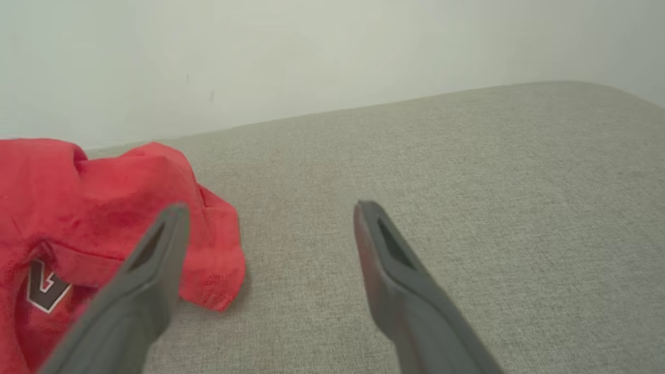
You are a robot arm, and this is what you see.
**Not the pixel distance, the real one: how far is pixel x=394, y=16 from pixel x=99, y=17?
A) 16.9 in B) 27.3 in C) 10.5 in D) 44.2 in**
A

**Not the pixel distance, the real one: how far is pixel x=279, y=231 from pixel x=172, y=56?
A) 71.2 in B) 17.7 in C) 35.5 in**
B

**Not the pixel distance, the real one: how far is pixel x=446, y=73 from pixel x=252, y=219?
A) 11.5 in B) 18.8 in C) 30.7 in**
B

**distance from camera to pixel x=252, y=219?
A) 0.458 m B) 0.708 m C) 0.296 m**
C

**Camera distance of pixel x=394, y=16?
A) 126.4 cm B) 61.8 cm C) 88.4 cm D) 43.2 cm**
B

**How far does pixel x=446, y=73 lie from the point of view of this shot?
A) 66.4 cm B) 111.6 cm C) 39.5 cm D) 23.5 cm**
A

